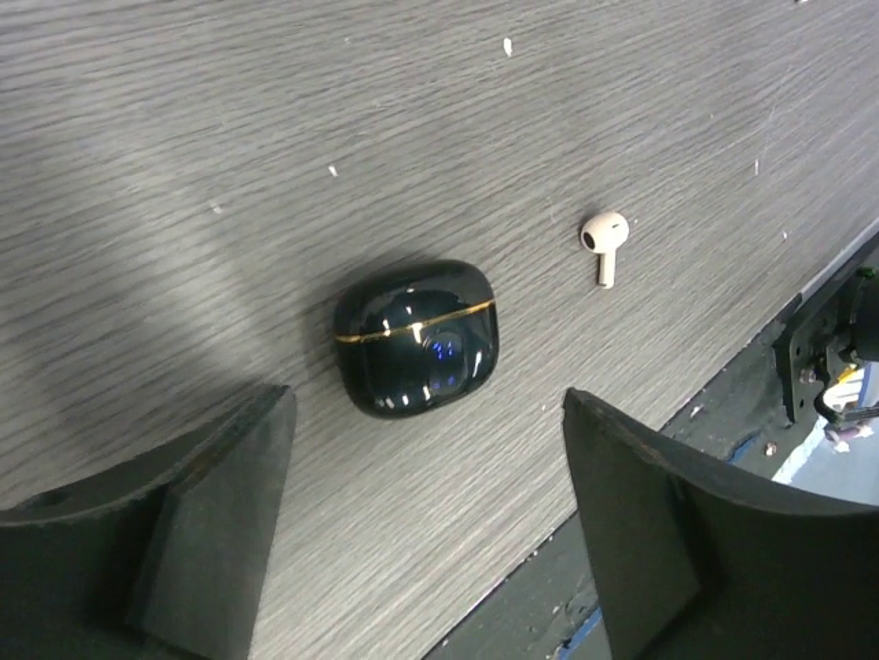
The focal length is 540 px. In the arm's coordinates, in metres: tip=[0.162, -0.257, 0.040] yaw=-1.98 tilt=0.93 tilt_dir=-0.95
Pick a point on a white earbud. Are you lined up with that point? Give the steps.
White earbud: at (602, 234)
Spot straight below the gripper: (415, 394)
Gap right in the image ≈ 0.093 m
Gap up in the image ≈ 0.049 m
Image right, in the arm's axes = (cos(yaw), sin(yaw)) = (cos(-1.98), sin(-1.98)) = (-0.398, -0.917)
Image up, in the arm's axes = (-sin(yaw), cos(yaw)) = (0.917, -0.398)
Move = gap right · image right + gap up · image up = 0.093 · (-0.398, -0.917) + 0.049 · (0.917, -0.398) = (0.008, -0.105) m
New position = tip + move = (0.162, -0.257) + (0.008, -0.105) = (0.170, -0.362) m
Length of the move = √(0.008² + (-0.105)²) = 0.105 m
Lined up (within 0.02 m)? 0.105 ≥ 0.02, so no
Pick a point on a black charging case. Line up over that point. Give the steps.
Black charging case: at (416, 326)
Spot straight below the gripper: (415, 394)
Gap right in the image ≈ -0.001 m
Gap up in the image ≈ 0.020 m
Image right, in the arm's axes = (cos(yaw), sin(yaw)) = (cos(-1.98), sin(-1.98)) = (-0.398, -0.917)
Image up, in the arm's axes = (-sin(yaw), cos(yaw)) = (0.917, -0.398)
Move = gap right · image right + gap up · image up = -0.001 · (-0.398, -0.917) + 0.020 · (0.917, -0.398) = (0.019, -0.007) m
New position = tip + move = (0.162, -0.257) + (0.019, -0.007) = (0.181, -0.264) m
Length of the move = √(0.019² + (-0.007)²) = 0.02025 m
Lined up to begin with (within 0.02 m)? 0.02025 ≥ 0.02, so no
